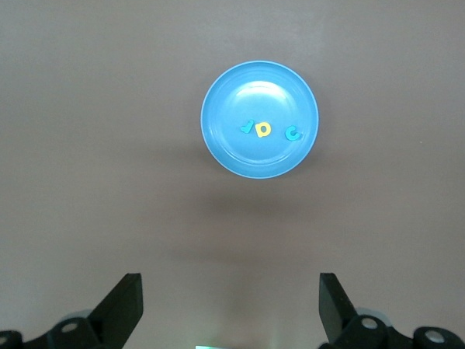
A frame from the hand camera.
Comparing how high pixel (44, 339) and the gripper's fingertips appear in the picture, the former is lower.
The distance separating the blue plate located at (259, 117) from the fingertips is 38.8 cm.
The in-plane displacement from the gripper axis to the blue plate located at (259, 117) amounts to 2.5 cm to the right and 11.4 cm up.
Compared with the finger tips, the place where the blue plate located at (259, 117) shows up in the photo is higher.
